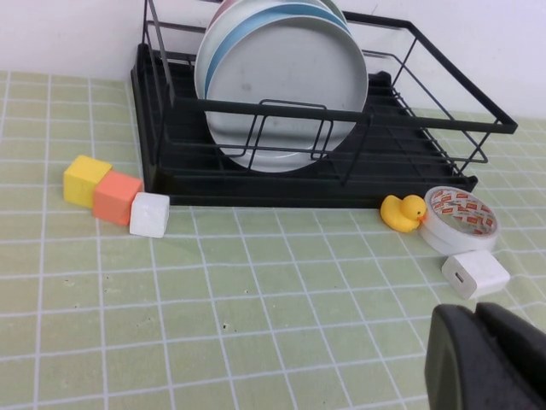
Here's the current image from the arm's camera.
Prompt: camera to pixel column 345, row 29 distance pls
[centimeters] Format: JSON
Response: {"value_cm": 58.3}

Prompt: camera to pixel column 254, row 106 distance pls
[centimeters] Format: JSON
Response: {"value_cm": 49.7}

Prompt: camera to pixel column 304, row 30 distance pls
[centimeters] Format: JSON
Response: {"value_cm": 57.1}

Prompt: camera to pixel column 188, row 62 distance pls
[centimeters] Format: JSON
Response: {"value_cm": 75.0}

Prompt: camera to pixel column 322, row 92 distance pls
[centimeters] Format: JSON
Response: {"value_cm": 62.1}

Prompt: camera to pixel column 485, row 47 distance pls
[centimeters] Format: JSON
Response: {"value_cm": 85.9}

